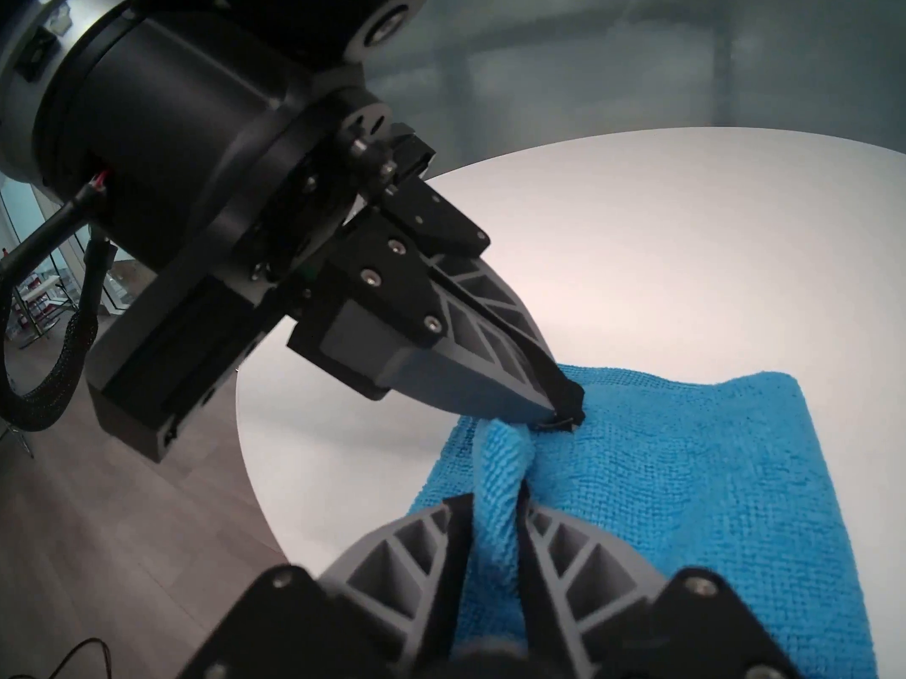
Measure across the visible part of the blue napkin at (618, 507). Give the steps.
Real size ≈ 13.0 cm
Endpoints: (432, 471), (852, 554)
Size in the image = √((852 − 432)² + (554 − 471)²) = 428 px
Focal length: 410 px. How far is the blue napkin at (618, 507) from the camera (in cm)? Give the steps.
Distance from the camera = focal length × real size / size in the image = 410 × 13.0 / 428 = 12.5 cm
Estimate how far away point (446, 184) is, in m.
0.562
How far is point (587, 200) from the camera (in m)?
0.398
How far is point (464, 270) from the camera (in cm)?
13.1
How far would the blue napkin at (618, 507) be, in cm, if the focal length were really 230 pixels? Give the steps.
Distance from the camera = focal length × real size / size in the image = 230 × 13.0 / 428 = 7.0 cm
